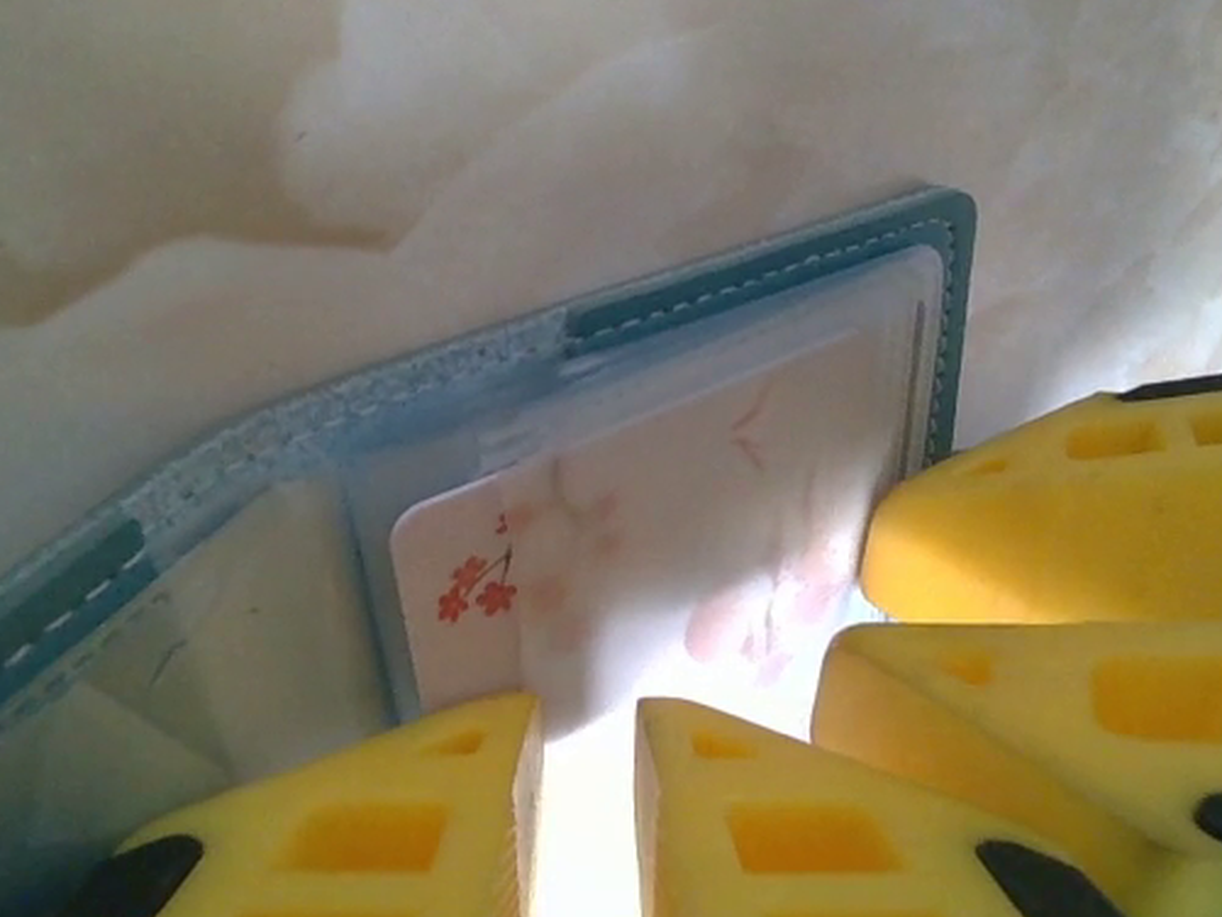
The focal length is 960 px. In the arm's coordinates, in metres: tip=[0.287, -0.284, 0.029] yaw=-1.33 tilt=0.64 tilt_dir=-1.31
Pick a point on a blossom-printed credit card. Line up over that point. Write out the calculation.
Blossom-printed credit card: at (462, 579)
Where the gripper would land: (548, 701)
Error right in the image ≈ -0.009 m
Error up in the image ≈ 0.019 m
Image right, in the arm's axes = (cos(yaw), sin(yaw)) = (cos(-1.33), sin(-1.33)) = (0.238, -0.971)
Image up, in the arm's axes = (-sin(yaw), cos(yaw)) = (0.971, 0.238)
Move = error right × image right + error up × image up = -0.009 × (0.238, -0.971) + 0.019 × (0.971, 0.238) = (0.016, 0.013) m
Goal = tip + move = (0.287, -0.284) + (0.016, 0.013) = (0.303, -0.271) m
Length of the move = √(0.016² + 0.013²) = 0.021 m
Lined up to begin with (within 0.02 m)? 0.021 ≥ 0.02, so no
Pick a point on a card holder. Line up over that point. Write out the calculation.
Card holder: at (767, 298)
Where the gripper would land: (548, 701)
Error right in the image ≈ 0.031 m
Error up in the image ≈ 0.036 m
Image right, in the arm's axes = (cos(yaw), sin(yaw)) = (cos(-1.33), sin(-1.33)) = (0.238, -0.971)
Image up, in the arm's axes = (-sin(yaw), cos(yaw)) = (0.971, 0.238)
Move = error right × image right + error up × image up = 0.031 × (0.238, -0.971) + 0.036 × (0.971, 0.238) = (0.042, -0.022) m
Goal = tip + move = (0.287, -0.284) + (0.042, -0.022) = (0.329, -0.306) m
Length of the move = √(0.042² + (-0.022)²) = 0.047 m
Lined up to begin with (within 0.02 m)? 0.047 ≥ 0.02, so no
